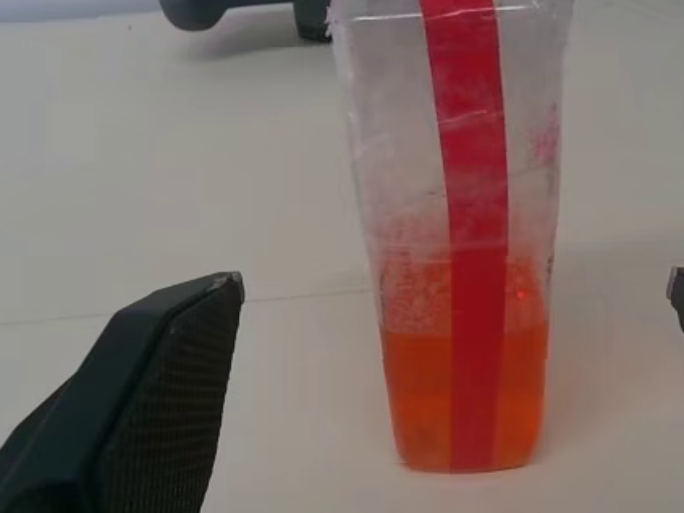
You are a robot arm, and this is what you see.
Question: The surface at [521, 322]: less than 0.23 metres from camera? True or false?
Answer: true

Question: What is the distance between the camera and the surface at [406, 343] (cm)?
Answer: approximately 16.0 centimetres

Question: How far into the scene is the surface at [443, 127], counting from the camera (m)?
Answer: approximately 0.127 metres

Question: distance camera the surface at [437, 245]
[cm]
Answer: approximately 14.2 centimetres

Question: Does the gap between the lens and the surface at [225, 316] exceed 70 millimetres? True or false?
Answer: true

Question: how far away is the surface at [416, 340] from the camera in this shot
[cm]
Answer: approximately 15.8 centimetres

